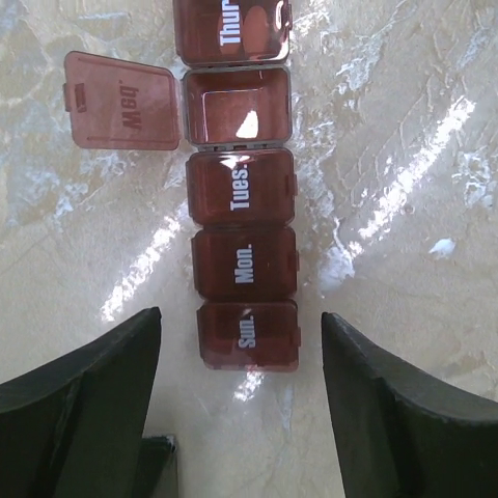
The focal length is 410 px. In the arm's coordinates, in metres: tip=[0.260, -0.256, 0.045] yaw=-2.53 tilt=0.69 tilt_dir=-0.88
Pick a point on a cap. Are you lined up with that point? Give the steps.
Cap: at (242, 334)
Where the gripper would land if it went straight down: (241, 313)
Gap right in the picture ≈ 0.000 m
Gap up in the picture ≈ -0.009 m
Picture right, in the arm's axes = (cos(yaw), sin(yaw)) = (cos(-2.53), sin(-2.53)) = (-0.819, -0.574)
Picture up, in the arm's axes = (-sin(yaw), cos(yaw)) = (0.574, -0.819)
Move = gap right · picture right + gap up · picture up = 0.000 · (-0.819, -0.574) + (-0.009) · (0.574, -0.819) = (-0.005, 0.007) m
Target = tip + move = (0.260, -0.256) + (-0.005, 0.007) = (0.255, -0.249) m
Distance to move = √((-0.005)² + 0.007²) = 0.009 m
Lined up (within 0.02 m)? 0.009 < 0.02, so yes
